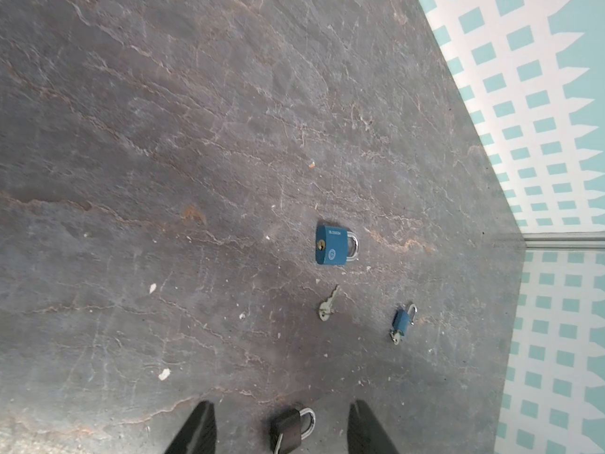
Horizontally in the frame, is the small blue padlock at (403,319) to the right or left of the hand?
Right

Which direction, right or left, takes the gripper closer to the key at (325,310)?
Right

